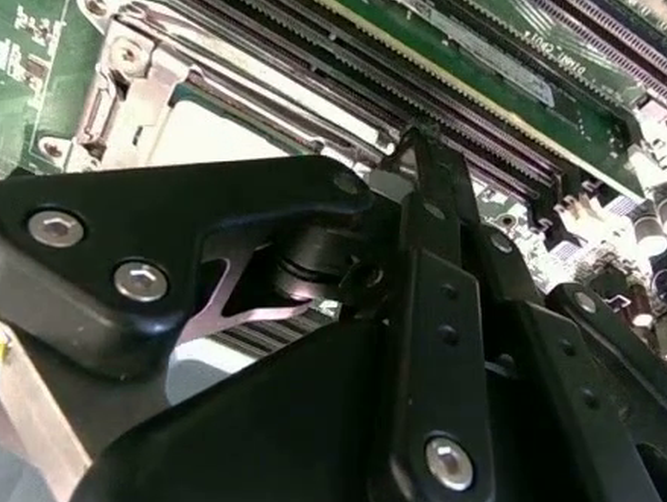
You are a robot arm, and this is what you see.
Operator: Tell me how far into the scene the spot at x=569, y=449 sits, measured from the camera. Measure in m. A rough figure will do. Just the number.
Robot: 0.07
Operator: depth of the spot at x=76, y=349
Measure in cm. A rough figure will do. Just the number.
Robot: 8
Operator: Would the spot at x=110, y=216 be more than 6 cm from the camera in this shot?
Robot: yes
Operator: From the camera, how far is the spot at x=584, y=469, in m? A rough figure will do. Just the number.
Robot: 0.07
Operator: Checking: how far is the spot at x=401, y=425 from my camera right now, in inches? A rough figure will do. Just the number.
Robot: 3
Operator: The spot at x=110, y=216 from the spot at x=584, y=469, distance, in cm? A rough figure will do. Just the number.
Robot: 7
